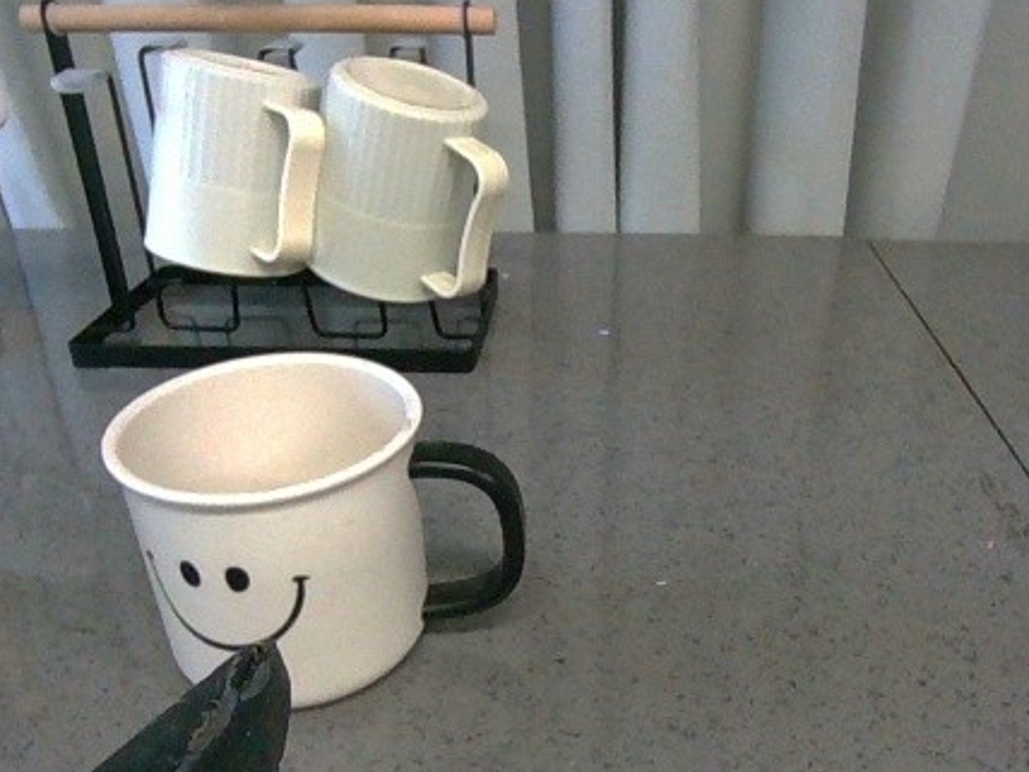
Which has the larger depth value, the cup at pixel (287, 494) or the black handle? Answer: The black handle
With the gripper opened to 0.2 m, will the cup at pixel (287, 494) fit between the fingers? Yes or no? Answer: Yes
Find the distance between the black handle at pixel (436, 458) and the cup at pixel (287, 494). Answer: Approx. 0.054 m
